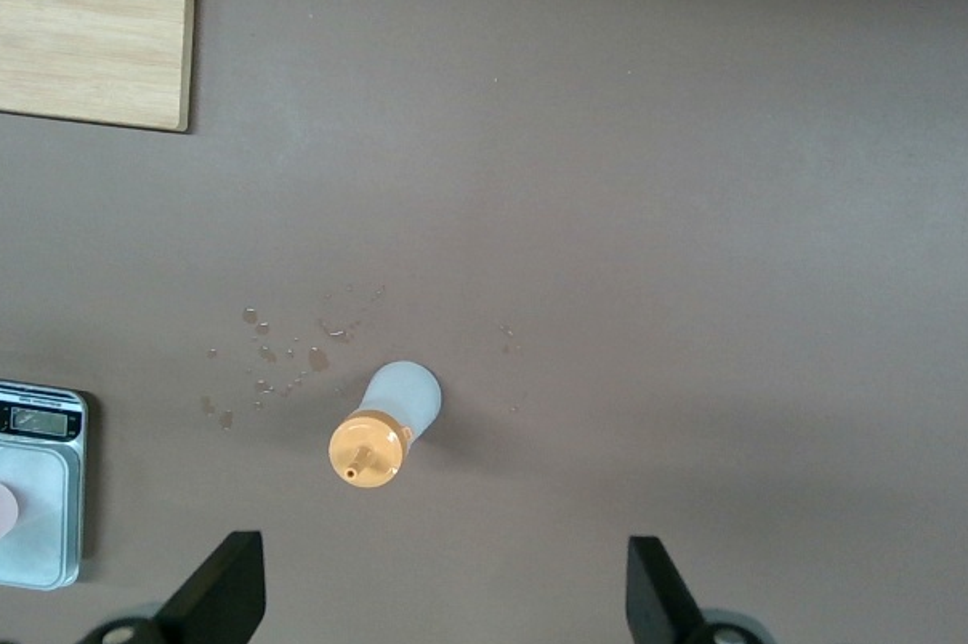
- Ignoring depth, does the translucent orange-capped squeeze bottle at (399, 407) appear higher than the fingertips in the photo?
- yes
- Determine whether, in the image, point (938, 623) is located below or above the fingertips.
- below
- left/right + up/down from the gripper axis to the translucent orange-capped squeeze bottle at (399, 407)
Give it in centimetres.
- 5.8 centimetres to the left / 4.4 centimetres down
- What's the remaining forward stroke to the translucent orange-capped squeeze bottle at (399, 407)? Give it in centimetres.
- 32.0 centimetres
